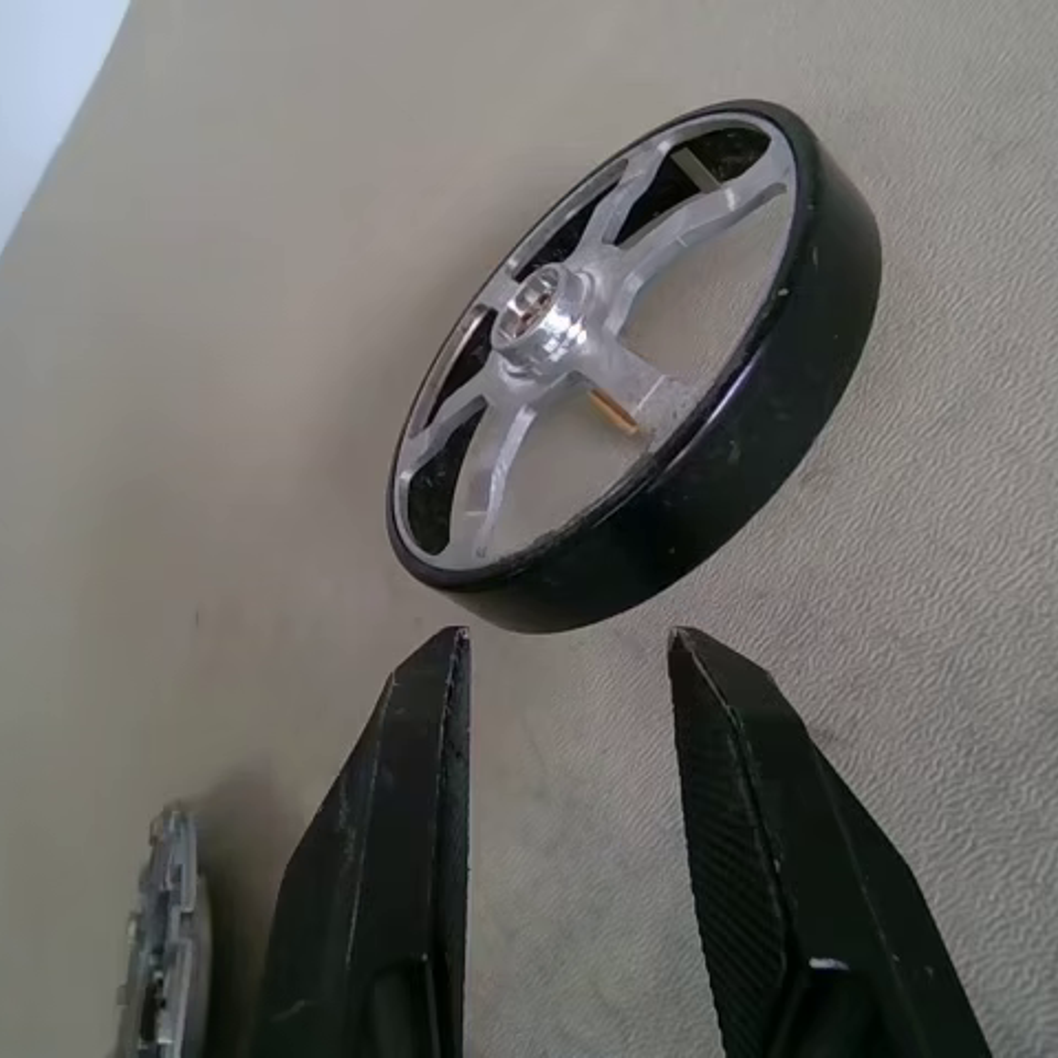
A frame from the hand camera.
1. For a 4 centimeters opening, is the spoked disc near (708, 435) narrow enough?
No
